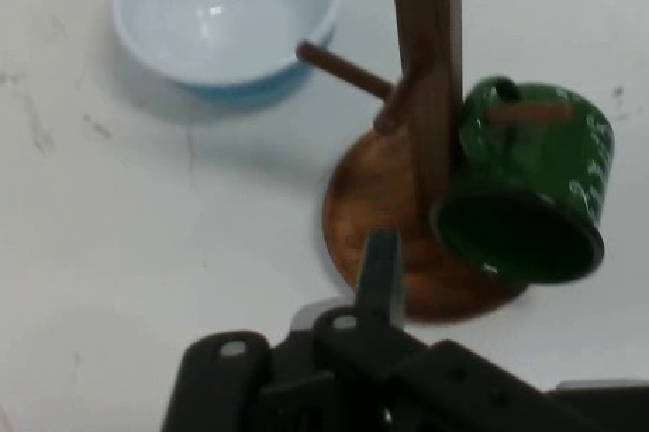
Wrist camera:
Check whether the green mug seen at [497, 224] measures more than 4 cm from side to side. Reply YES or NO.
YES.

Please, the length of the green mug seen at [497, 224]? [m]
0.112 m.

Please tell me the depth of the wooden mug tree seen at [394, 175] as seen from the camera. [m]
0.560 m.

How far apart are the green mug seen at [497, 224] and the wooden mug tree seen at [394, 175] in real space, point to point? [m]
0.092 m.

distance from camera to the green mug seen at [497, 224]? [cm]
50.0 cm.

